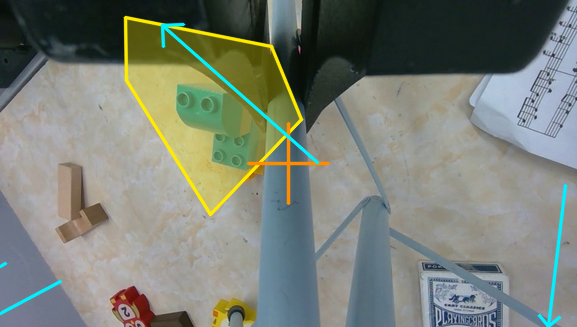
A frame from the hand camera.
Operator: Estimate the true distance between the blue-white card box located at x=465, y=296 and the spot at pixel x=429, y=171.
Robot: 11.1 cm.
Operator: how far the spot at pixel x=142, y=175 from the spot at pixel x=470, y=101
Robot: 34.9 cm.
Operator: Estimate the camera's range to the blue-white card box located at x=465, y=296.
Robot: 24.8 cm.
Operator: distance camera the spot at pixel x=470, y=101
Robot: 22.0 cm.
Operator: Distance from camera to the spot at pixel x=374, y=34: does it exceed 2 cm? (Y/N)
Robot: Y.
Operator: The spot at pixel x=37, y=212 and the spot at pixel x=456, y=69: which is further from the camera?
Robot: The spot at pixel x=37, y=212.
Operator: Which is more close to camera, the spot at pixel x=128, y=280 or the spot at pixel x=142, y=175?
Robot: The spot at pixel x=142, y=175.
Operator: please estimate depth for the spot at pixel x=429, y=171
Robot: 25.0 cm.
